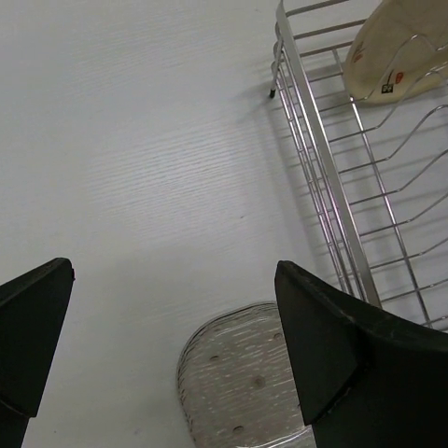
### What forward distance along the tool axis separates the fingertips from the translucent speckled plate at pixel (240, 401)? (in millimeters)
Roughly 6 mm ahead of the tips.

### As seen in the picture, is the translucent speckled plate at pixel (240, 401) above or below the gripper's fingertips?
The translucent speckled plate at pixel (240, 401) appears below the gripper's fingertips in the picture.

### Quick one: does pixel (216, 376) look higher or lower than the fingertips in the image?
Pixel (216, 376) is lower in the image.

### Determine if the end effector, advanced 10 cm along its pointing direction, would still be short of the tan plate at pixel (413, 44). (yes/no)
Yes

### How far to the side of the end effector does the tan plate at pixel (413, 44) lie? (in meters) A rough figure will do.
It's 0.19 m to the right.

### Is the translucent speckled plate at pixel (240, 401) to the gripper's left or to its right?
Going by the photo, right.

